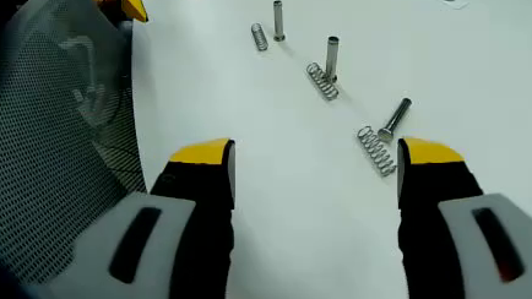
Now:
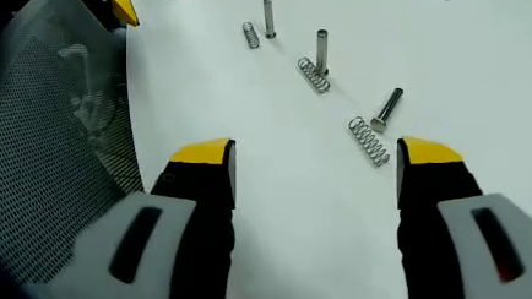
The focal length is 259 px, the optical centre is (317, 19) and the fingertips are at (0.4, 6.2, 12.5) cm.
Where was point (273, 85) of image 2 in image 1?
[281, 89]
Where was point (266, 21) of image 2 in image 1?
[276, 24]
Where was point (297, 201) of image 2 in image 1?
[301, 207]
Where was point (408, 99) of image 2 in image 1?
[415, 110]
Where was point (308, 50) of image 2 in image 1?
[318, 56]
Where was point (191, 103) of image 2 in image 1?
[196, 103]
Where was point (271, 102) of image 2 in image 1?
[278, 106]
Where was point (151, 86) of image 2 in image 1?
[156, 83]
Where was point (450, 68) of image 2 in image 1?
[457, 77]
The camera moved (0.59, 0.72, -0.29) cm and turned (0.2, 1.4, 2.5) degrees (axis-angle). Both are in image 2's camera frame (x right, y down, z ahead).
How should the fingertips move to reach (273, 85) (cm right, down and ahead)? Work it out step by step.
Match in image 1: (281, 89)
Lens distortion: small
Without the rotation = (281, 89) rotated by (-0.2, -1.4, -2.5) degrees = (278, 92)
Shift in y = 92 - 85 = 7 px, too small to triangulate
Depth ≈ 28.8 cm
Right of the camera ≈ -5.0 cm
Down from the camera ≈ 7.5 cm
From the fingertips = (right, down, depth) - fingertips = (-5.0, 7.5, 28.8) - (0.4, 6.2, 12.5) = (-5.4, 1.3, 16.3) cm
Between the fingers? no
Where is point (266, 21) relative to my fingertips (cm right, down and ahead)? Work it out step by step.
Match in image 1: (276, 24)
Lens distortion: small
Without the rotation = (276, 24) rotated by (-0.2, -1.4, -2.5) degrees = (270, 27)
Shift in y = 27 - 21 = 6 px, too small to triangulate
Depth ≈ 36.2 cm
Right of the camera = (x - centre x) · depth / focal length = (266 - 317) · 36.2 / 259 = -7.1 cm
Down from the camera = (y - centre y) · depth / focal length = (21 - 19) · 36.2 / 259 = 0.3 cm
From the fingertips = (right, down, depth) - fingertips = (-7.1, 0.3, 36.2) - (0.4, 6.2, 12.5) = (-7.5, -5.9, 23.7) cm
Between the fingers? no
